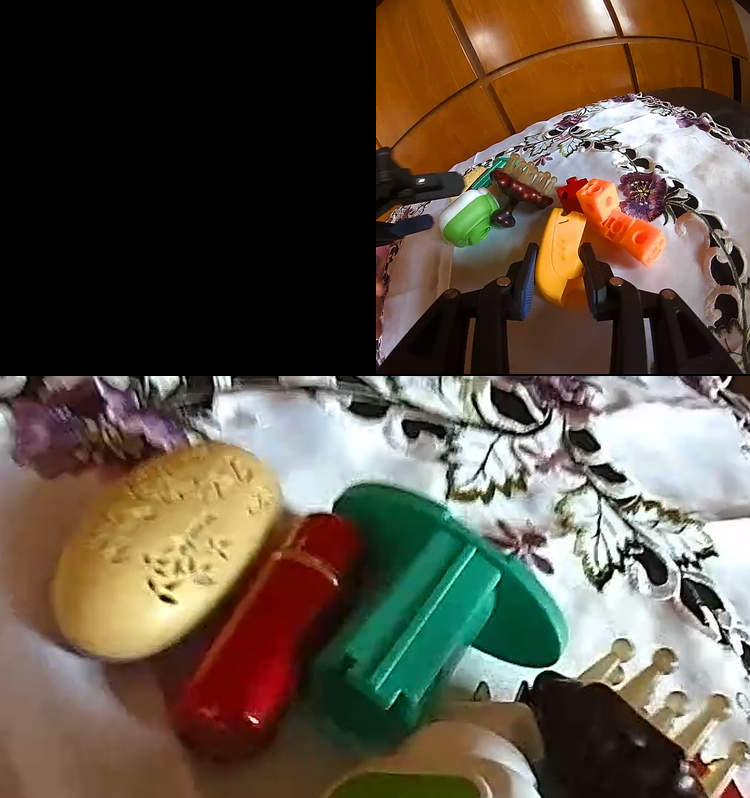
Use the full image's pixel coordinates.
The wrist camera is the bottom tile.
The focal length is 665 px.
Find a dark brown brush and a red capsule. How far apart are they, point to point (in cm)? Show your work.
Dark brown brush: at (607, 754), depth ≈ 14.3 cm
Red capsule: at (268, 647), depth ≈ 15.0 cm
Gap across the image ≈ 8.0 cm
Depth gap = 15.0 - 14.3 = 0.7 cm
Distance = √(gap across the image² + depth gap²) = √(8.0² + 0.7²) = 8.0 cm
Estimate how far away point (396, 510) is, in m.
0.178
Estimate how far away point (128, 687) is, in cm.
14.8
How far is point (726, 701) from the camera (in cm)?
14.6
